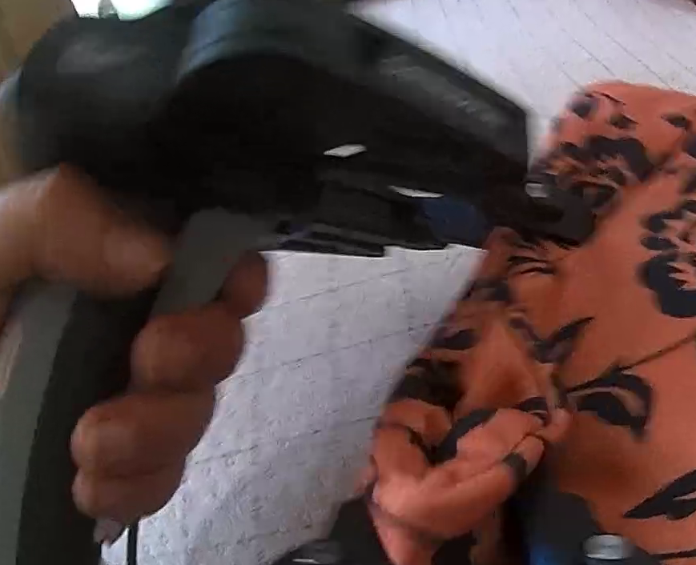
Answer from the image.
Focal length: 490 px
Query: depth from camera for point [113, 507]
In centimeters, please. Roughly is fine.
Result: 9 centimetres
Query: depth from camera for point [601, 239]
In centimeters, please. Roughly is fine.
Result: 15 centimetres
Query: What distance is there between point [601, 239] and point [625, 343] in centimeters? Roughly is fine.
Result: 5 centimetres
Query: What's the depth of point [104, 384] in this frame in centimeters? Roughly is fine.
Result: 10 centimetres
